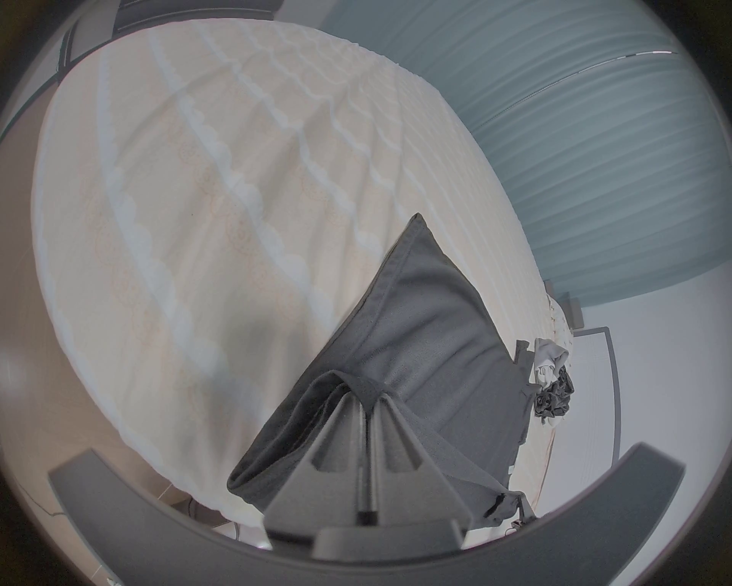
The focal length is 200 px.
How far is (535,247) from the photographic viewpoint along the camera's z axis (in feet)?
4.19

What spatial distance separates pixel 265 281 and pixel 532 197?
1.71 m

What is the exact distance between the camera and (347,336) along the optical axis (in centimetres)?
14.2

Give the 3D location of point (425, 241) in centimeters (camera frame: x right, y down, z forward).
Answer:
(7.0, -6.2, 22.8)

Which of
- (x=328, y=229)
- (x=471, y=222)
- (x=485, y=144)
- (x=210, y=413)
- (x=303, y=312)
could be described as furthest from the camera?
(x=485, y=144)

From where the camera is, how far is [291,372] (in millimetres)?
117

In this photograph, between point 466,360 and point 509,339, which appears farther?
point 509,339

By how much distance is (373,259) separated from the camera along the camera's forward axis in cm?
17.8

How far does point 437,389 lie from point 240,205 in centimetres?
24.1

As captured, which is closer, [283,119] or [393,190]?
[283,119]

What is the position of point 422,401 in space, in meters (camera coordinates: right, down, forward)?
(0.054, 0.105, 0.174)

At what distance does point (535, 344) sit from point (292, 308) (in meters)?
0.81

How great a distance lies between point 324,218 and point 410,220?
0.12 m

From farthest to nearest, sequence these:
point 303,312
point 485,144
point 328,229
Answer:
1. point 485,144
2. point 328,229
3. point 303,312

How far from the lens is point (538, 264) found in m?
1.35

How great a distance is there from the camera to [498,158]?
40.61 inches

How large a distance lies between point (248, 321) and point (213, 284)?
0.03 meters

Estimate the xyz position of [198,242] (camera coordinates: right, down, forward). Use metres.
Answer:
(-0.101, -0.031, 0.094)

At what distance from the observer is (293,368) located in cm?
11.8

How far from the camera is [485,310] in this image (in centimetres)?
29.7

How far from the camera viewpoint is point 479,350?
0.26 m

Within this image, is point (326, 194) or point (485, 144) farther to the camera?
point (485, 144)

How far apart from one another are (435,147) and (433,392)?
48.2cm
